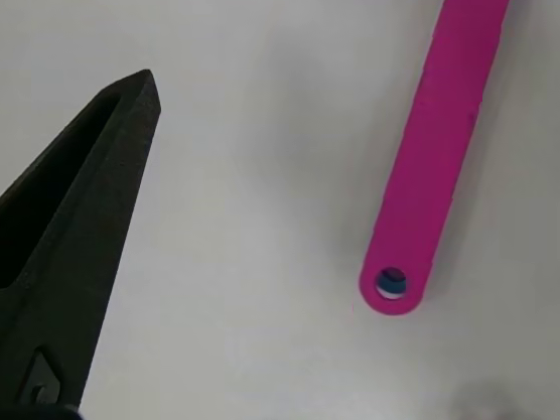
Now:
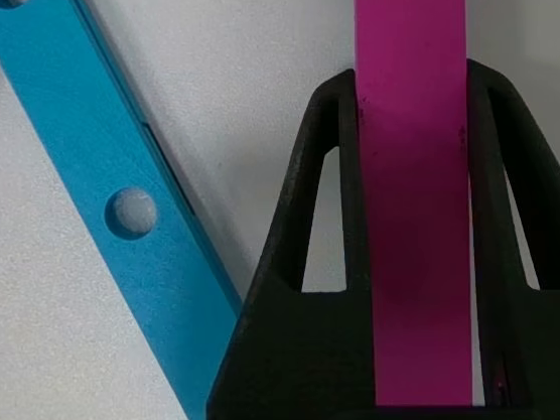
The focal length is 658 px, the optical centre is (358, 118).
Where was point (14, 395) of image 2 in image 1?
out of view
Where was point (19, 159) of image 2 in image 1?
out of view
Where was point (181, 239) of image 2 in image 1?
out of view
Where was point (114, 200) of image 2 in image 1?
out of view
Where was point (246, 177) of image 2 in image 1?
out of view
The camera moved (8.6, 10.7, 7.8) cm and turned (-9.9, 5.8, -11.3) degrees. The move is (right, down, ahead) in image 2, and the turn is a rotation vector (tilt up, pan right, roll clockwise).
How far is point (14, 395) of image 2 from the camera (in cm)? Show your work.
In image 1: out of view, so can't triangulate
Depth by eye ≈ 13.2 cm
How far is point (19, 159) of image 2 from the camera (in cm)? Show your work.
In image 1: out of view, so can't triangulate
Depth by eye ≈ 13.3 cm
